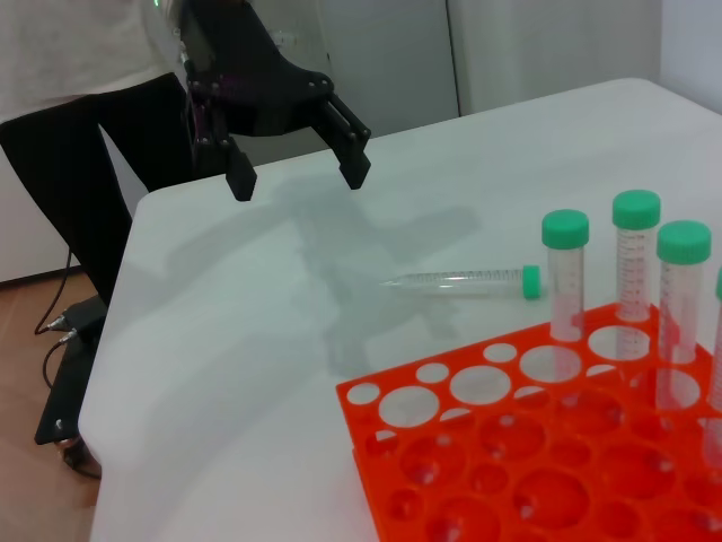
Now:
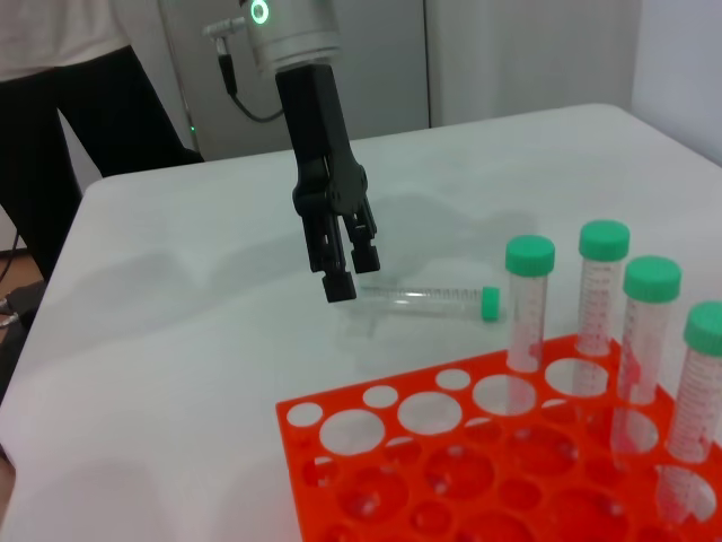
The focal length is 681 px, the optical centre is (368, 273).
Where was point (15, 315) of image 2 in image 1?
[73, 331]
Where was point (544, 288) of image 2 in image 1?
[581, 260]
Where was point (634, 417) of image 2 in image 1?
[676, 376]
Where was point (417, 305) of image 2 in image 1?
[461, 288]
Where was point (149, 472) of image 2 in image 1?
[222, 459]
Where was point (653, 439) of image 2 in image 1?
[696, 395]
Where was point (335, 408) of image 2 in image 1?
[391, 386]
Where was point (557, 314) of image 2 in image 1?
[596, 285]
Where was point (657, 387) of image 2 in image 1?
[696, 346]
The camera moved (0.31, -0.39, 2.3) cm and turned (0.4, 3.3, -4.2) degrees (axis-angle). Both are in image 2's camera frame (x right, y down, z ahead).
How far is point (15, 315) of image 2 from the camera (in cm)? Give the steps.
Same point in image 1: (73, 331)
Lens distortion: small
Without the rotation = (73, 331) rotated by (-0.4, -3.3, 4.2) degrees = (21, 314)
Shift in x = 21 - 15 = 6 px, too small to triangulate
Estimated depth ≈ 185.3 cm
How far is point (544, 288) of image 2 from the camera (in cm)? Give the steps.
Same point in image 1: (581, 260)
Lens distortion: small
Without the rotation = (581, 260) rotated by (-0.4, -3.3, 4.2) degrees = (539, 279)
Shift in y = 279 - 288 = -9 px, too small to triangulate
Estimated depth ≈ 31.3 cm
